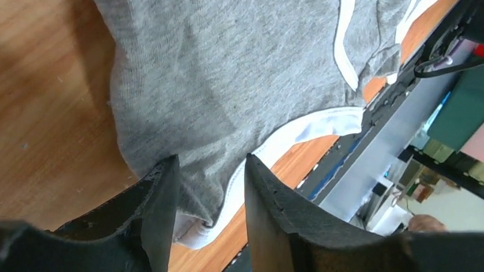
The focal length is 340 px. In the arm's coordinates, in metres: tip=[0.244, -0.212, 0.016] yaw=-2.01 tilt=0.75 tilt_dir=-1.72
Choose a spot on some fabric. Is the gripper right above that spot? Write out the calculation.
Fabric: pixel (254, 14)
Spot straight below the gripper: (200, 151)
Offset right in the image: about 0.029 m
Offset up in the image: about 0.056 m
Image right, in the arm's axes = (cos(yaw), sin(yaw)) = (cos(-2.01), sin(-2.01)) = (-0.425, -0.905)
Image up, in the arm's axes = (-sin(yaw), cos(yaw)) = (0.905, -0.425)
Move = offset right * image right + offset up * image up = 0.029 * (-0.425, -0.905) + 0.056 * (0.905, -0.425) = (0.038, -0.050) m
Target = tip + move = (0.244, -0.212) + (0.038, -0.050) = (0.282, -0.262) m
Length of the move = sqrt(0.038^2 + (-0.050)^2) = 0.063 m
Lined up (within 0.02 m)? 0.063 >= 0.02, so no
